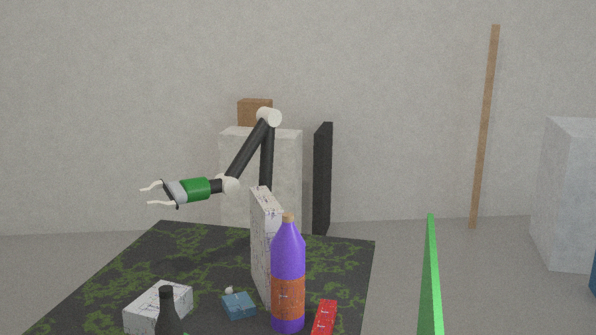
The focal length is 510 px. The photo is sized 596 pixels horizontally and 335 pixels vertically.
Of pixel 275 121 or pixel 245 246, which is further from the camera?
pixel 245 246

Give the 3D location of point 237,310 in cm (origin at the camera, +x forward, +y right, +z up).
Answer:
(135.5, -16.1, -38.0)

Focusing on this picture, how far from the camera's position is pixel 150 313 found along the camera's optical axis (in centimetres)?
127.2

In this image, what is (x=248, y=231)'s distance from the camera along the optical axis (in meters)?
1.904

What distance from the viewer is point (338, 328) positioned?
4.376 ft

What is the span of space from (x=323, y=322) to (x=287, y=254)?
0.210 m

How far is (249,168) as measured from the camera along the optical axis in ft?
9.402

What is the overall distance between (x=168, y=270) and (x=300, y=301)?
0.527 metres

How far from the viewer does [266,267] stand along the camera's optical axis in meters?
1.368

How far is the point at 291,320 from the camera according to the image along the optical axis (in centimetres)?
129.4

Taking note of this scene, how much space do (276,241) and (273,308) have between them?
7.26 inches

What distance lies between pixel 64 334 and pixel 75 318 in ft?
0.229

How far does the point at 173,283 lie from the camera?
1.411 m

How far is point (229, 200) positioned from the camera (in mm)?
2951

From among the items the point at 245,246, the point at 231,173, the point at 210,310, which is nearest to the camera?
the point at 210,310

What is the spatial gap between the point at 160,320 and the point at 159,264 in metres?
0.596

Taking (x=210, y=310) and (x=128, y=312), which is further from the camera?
(x=210, y=310)

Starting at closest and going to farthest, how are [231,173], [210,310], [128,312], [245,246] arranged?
[128,312] → [210,310] → [231,173] → [245,246]

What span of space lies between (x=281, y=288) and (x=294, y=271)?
0.191 ft

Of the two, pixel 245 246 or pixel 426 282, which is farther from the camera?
pixel 245 246

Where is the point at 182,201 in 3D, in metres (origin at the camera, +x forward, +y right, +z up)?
(1.444, -0.326, -0.097)

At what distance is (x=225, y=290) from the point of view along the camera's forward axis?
147.5 centimetres

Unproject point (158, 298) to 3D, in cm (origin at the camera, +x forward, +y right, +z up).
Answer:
(133.9, -36.5, -34.3)
